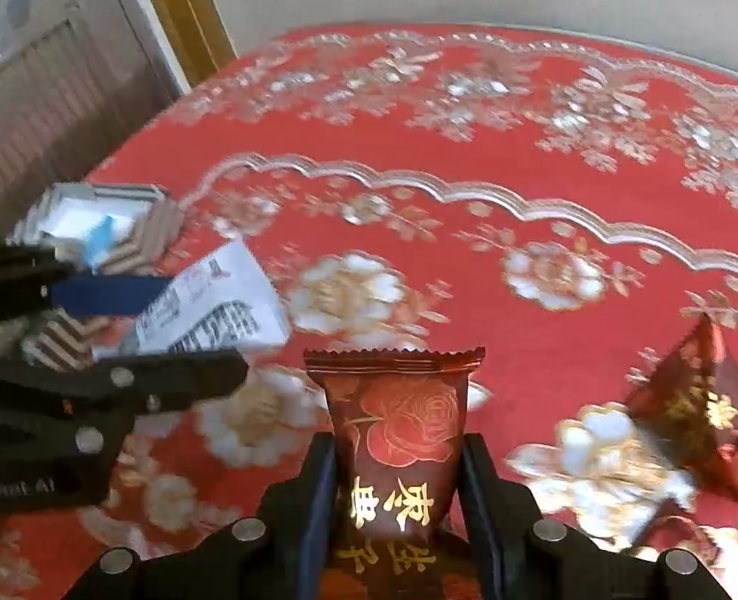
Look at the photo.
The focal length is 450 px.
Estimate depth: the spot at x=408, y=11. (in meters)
around 0.516 m

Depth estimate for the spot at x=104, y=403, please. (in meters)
around 0.100 m

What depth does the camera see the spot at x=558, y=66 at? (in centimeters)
around 35.4 cm

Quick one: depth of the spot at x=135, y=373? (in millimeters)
around 115 mm

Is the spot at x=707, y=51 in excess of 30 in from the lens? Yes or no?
no

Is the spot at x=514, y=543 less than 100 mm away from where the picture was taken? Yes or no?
yes

